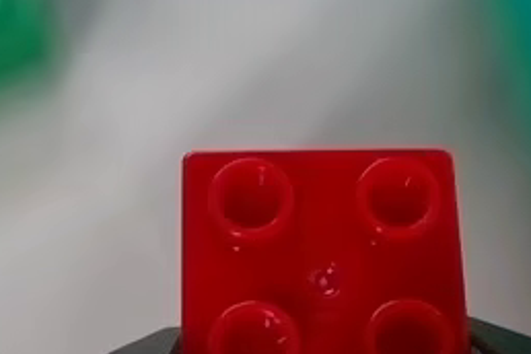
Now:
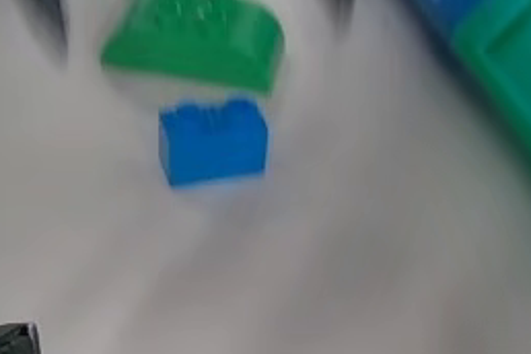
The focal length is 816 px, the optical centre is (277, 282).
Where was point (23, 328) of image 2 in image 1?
on the gripper
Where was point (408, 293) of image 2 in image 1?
hidden
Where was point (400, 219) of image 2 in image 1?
[248, 84]
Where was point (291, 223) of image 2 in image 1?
[100, 78]
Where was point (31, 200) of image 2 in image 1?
out of view
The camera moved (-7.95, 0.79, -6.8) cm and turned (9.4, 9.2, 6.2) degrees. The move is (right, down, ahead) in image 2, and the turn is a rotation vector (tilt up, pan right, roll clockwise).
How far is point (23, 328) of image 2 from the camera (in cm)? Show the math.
Match in image 1: it moves with the camera, so can't triangulate
Depth: about 9.9 cm
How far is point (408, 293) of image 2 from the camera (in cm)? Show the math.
Match in image 1: hidden, so can't triangulate
Depth: about 23.8 cm
